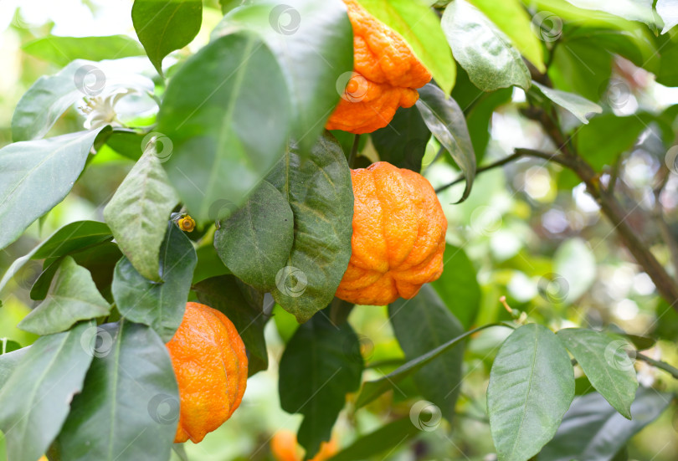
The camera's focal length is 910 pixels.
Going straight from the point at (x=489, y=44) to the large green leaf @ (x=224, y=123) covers 17.5 cm.
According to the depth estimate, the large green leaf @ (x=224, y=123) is 32.9 cm from the camera.
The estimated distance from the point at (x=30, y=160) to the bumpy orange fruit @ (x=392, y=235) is 18.9 cm.
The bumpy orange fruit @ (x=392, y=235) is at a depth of 44.6 cm.
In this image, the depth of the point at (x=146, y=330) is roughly 41.0 cm.
